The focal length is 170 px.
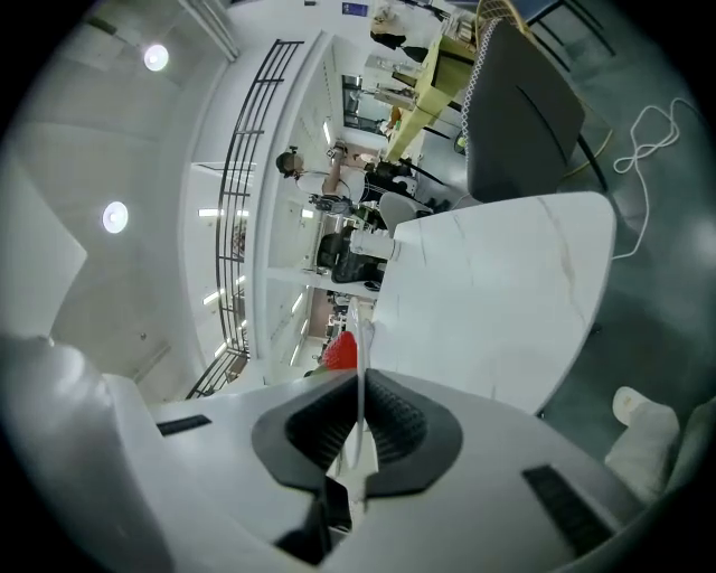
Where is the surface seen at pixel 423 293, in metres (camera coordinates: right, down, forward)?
(0.148, 0.017, 0.392)

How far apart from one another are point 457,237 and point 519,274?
0.159m

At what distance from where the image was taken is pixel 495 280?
19.3cm

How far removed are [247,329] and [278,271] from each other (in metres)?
1.646

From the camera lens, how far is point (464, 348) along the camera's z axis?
0.733 ft

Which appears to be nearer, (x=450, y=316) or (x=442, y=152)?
(x=450, y=316)

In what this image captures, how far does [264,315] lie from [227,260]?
147.8cm

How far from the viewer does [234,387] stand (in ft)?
5.323

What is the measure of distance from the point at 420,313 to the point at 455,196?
1730mm

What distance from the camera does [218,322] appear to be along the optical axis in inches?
219.33

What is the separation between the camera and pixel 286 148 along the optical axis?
2376 millimetres

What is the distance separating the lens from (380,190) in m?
1.466

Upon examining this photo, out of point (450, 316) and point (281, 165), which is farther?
point (281, 165)

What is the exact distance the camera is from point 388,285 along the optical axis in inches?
26.83

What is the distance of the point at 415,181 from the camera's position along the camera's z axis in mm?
2569

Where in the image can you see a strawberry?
(342,349)

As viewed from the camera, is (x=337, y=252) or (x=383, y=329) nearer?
(x=383, y=329)

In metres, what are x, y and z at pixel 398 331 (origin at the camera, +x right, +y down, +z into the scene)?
(0.111, 0.134, 0.489)
